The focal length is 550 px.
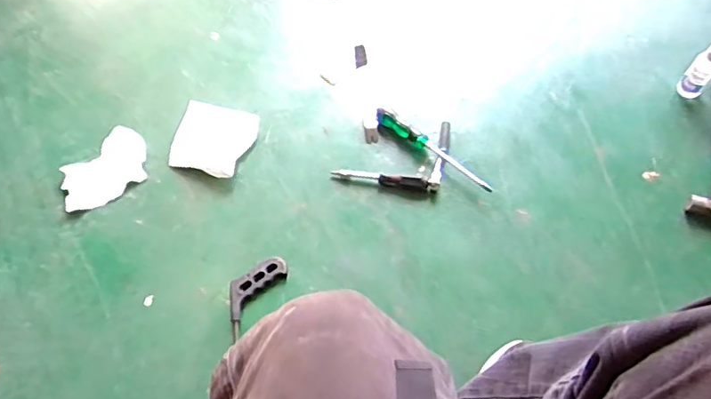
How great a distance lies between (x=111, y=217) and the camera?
971 millimetres

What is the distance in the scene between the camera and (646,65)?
1091 millimetres

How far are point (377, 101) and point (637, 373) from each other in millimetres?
740

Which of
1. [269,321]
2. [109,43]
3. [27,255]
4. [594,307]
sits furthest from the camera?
[109,43]

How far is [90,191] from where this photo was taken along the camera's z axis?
3.233 ft

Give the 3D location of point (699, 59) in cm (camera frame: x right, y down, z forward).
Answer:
(63.2, -25.6, 99.3)

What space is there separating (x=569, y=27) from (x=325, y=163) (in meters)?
0.631

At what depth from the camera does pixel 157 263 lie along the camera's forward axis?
3.065 feet

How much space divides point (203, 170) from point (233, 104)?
0.152 metres

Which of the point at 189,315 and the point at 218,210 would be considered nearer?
the point at 189,315

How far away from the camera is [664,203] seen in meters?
0.956

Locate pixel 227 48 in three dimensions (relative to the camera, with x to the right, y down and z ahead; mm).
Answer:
(-262, -310, 1138)

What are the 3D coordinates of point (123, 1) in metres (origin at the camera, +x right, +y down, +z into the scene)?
(-0.494, -0.422, 1.188)

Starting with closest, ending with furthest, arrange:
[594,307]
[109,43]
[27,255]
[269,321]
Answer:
[269,321]
[594,307]
[27,255]
[109,43]

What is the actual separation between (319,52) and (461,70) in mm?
292

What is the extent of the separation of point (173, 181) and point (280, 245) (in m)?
0.234

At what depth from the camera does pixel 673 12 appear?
3.838ft

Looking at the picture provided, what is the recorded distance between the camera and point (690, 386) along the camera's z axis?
1.248 ft

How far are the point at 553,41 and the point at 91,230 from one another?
0.979m

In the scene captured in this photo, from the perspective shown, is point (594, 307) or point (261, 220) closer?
point (594, 307)

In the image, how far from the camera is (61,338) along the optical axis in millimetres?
886

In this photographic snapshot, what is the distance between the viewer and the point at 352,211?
38.09 inches
